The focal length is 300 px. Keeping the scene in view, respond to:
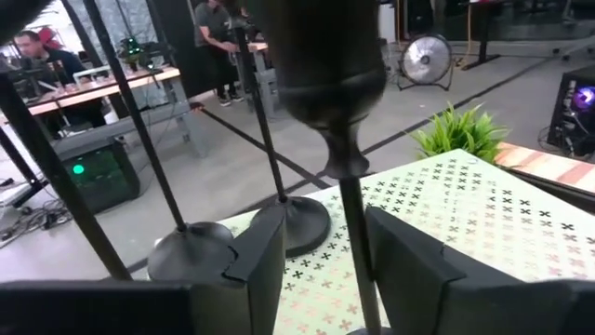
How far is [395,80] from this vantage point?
3.395m

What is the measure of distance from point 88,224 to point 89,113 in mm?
2986

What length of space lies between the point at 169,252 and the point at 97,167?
2.422m

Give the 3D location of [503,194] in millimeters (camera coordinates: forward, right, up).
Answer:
(259, 177, -20)

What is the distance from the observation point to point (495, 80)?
3.065 m

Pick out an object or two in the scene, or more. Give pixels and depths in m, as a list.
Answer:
- cup (330,65): 0.071 m

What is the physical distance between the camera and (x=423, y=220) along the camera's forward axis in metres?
0.254

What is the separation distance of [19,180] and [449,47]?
4.214 metres

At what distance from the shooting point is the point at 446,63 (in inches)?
117.14

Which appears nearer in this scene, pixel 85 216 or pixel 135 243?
pixel 85 216

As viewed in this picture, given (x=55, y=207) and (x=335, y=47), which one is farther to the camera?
(x=55, y=207)

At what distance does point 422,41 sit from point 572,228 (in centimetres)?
324.9

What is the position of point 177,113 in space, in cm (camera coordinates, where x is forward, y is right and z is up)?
(277.1, -113.1, 53.5)

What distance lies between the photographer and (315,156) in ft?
7.329

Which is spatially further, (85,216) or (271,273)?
(85,216)

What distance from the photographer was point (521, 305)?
0.041 meters

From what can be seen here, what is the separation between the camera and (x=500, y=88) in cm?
283.4

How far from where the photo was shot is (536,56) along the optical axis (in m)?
3.517
